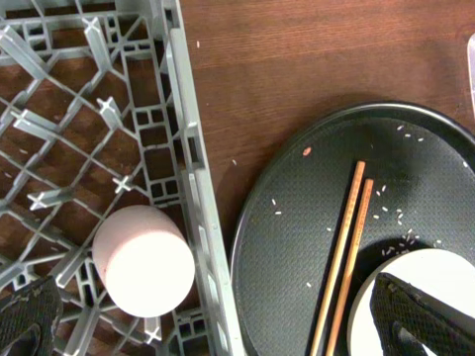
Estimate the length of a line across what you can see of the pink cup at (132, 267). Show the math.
Actual size ≈ 5.7 cm
Edges: (103, 284), (183, 238)
Apparent size = √((183 − 103)² + (284 − 238)²) = 92 px
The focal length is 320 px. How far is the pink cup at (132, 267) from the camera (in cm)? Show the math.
Depth = focal length × actual size ÷ apparent size = 320 × 5.7 ÷ 92 = 19.8 cm
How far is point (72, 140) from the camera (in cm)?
29.1
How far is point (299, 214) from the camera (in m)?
0.336
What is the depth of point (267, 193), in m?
0.329
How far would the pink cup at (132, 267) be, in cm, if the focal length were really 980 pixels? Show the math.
Depth = focal length × actual size ÷ apparent size = 980 × 5.7 ÷ 92 = 60.7 cm
